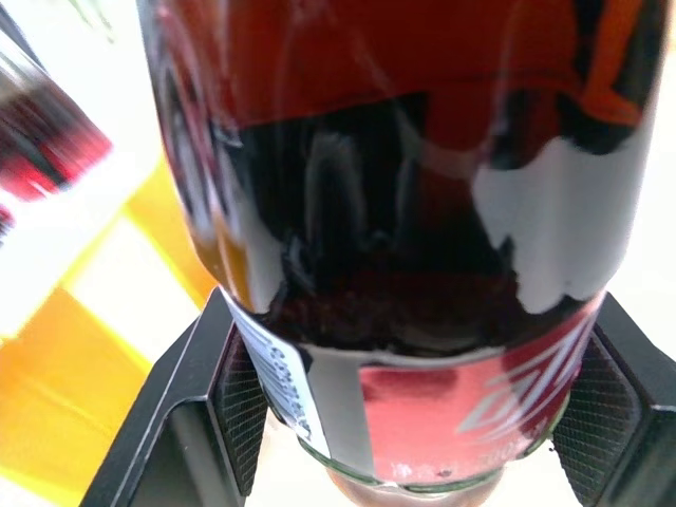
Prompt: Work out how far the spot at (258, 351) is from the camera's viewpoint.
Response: I'd say 0.058 meters.

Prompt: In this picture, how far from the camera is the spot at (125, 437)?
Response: It's roughly 0.056 meters from the lens.

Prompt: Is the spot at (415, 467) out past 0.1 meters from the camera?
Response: nope

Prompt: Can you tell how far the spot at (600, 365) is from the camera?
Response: The depth is 0.063 meters.

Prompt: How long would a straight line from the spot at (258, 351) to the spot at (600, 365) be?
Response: They're about 0.052 meters apart.

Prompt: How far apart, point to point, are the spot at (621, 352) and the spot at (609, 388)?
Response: It's about 0.006 meters.

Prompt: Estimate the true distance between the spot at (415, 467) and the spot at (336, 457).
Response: Close to 0.012 meters.

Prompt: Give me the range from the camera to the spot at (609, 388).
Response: It's 0.062 meters away.

